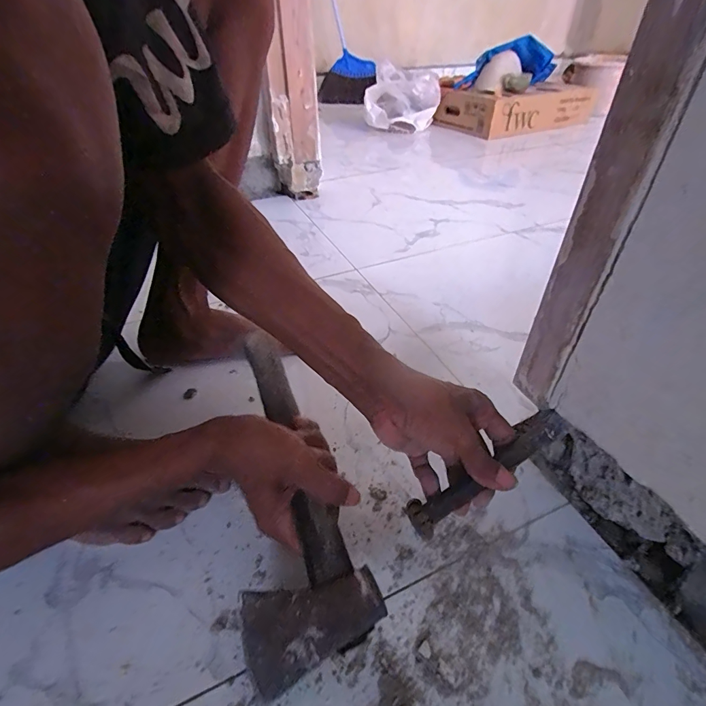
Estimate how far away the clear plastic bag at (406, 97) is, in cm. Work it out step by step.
Edges: (363, 97), (440, 97)
Physical size ≈ 29.5 cm
Size in pixels = 440 − 363 = 77 px
Focal length ≈ 390 px
Distance from the camera = focal length × physical size / size in pixels = 390 × 29.5 / 77 = 149.4 cm
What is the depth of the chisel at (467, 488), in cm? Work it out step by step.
Edges: (412, 526), (554, 410)
Physical size ≈ 15.0 cm
Size in pixels = √((554 − 412)² + (526 − 410)²) = 183 px
Distance from the camera = focal length × physical size / size in pixels = 390 × 15.0 / 183 = 32.0 cm
